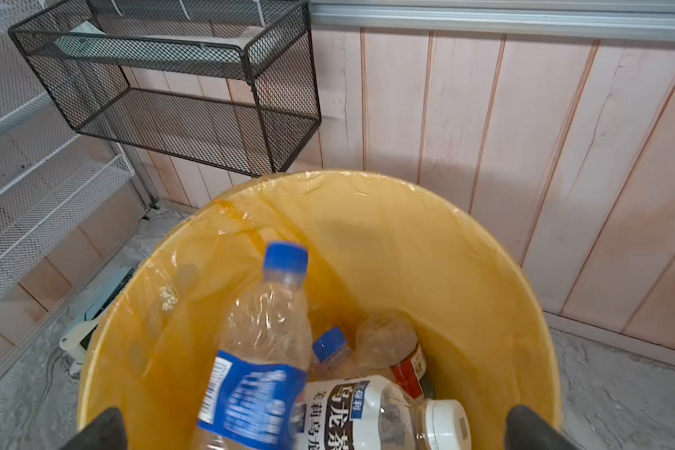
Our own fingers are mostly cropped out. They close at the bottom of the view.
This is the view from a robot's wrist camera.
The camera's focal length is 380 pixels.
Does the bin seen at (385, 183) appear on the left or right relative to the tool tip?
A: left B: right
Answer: B: right
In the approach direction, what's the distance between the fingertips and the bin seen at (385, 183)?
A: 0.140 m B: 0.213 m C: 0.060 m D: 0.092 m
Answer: B: 0.213 m
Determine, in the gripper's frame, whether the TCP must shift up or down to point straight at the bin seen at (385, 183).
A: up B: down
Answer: B: down
